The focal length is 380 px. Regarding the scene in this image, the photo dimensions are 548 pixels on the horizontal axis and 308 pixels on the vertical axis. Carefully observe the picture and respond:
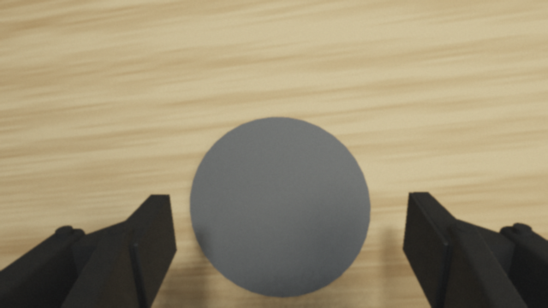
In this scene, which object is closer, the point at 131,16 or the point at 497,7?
the point at 497,7

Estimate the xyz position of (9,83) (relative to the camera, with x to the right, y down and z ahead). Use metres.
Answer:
(-0.144, -0.038, 0.208)

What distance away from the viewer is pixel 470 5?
6.84 inches

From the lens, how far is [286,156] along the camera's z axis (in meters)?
0.185

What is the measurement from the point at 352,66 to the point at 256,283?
116mm

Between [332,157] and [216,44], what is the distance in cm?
8.0

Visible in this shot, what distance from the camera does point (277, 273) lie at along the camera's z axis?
18.9cm

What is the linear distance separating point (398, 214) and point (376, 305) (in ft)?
0.152

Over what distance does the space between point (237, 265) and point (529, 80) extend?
0.161 metres

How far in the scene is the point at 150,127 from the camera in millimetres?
198

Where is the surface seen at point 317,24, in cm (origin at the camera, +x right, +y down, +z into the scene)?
(2.1, -6.2, 18.4)

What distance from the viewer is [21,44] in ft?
0.675

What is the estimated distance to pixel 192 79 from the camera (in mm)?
194

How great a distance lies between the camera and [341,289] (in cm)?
18.9

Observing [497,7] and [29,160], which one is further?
[29,160]

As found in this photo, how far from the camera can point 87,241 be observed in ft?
0.352

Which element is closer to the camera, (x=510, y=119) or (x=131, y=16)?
(x=510, y=119)

